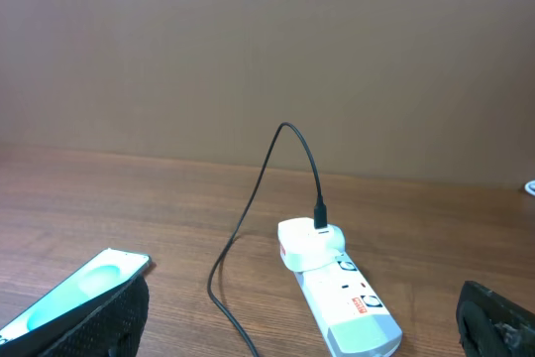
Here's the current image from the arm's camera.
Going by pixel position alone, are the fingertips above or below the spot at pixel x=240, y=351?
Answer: Above
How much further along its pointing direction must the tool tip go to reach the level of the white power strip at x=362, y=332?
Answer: 12.6 cm
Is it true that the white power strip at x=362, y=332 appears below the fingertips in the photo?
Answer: Yes
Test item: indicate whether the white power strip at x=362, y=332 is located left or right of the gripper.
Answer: Right
